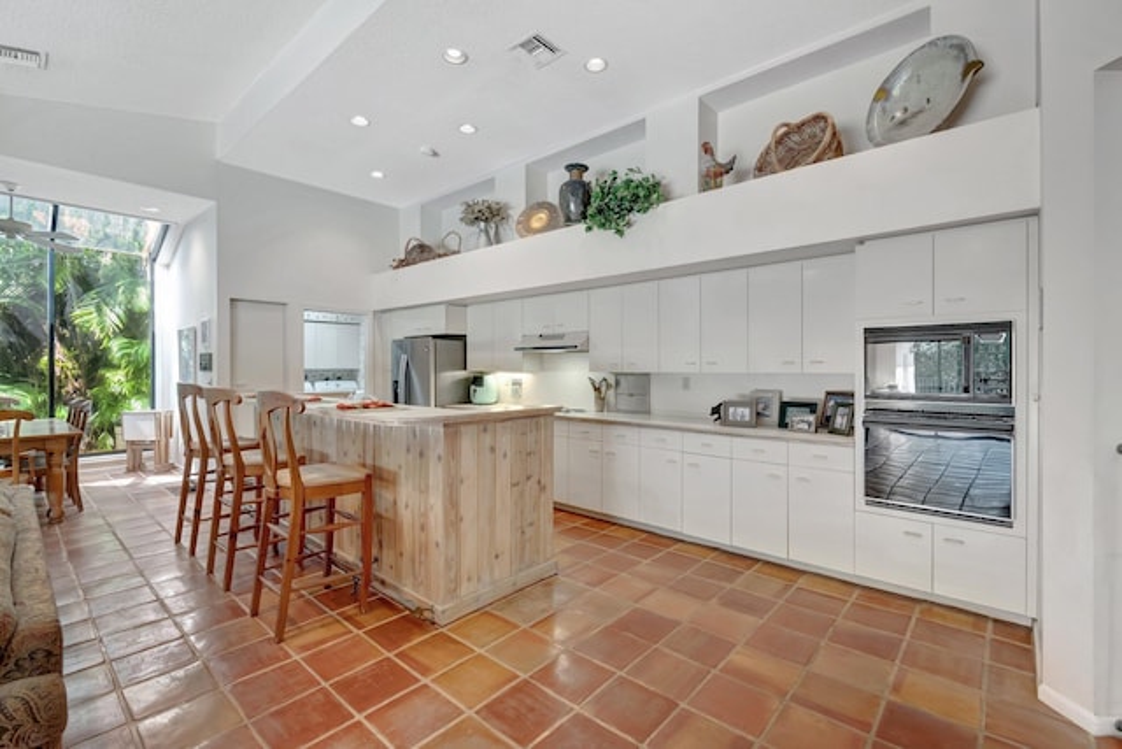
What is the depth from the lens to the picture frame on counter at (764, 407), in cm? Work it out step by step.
Edges: (766, 389), (766, 426)
True size across the view ≈ 27.6 cm
Size in pixels = 426 - 389 = 37 px
Focal length ≈ 510 px
Distance from the camera = focal length × true size / size in pixels = 510 × 27.6 / 37 = 380.4 cm
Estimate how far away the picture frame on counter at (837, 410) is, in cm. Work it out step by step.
Edges: (836, 390), (836, 434)
True size across the view ≈ 29.3 cm
Size in pixels = 434 - 390 = 44 px
Distance from the camera = focal length × true size / size in pixels = 510 × 29.3 / 44 = 339.6 cm
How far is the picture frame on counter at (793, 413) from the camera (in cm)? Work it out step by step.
Edges: (778, 415), (817, 415)
True size across the view ≈ 27.8 cm
Size in pixels = 817 - 778 = 39 px
Distance from the camera = focal length × true size / size in pixels = 510 × 27.8 / 39 = 363.5 cm
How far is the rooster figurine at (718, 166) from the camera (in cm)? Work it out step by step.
Edges: (709, 141), (709, 189)
True size across the view ≈ 34.3 cm
Size in pixels = 189 - 141 = 48 px
Distance from the camera = focal length × true size / size in pixels = 510 × 34.3 / 48 = 364.4 cm
